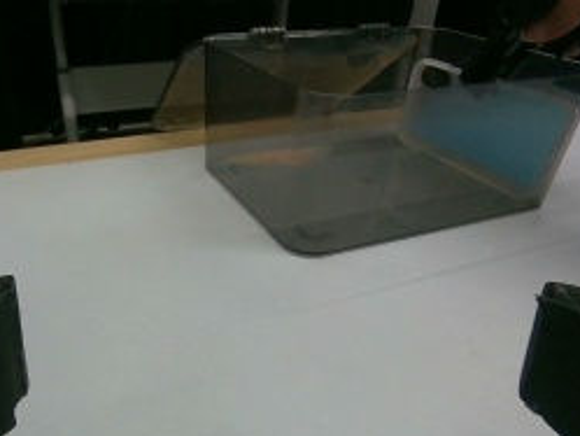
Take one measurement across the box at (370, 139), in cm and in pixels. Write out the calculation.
True size ≈ 25.4 cm
Endpoints: (208, 139), (569, 139)
Size in the image = 569 − 208 = 361 px
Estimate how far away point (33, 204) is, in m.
0.360
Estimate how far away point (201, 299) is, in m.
0.277
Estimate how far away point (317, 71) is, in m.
0.428
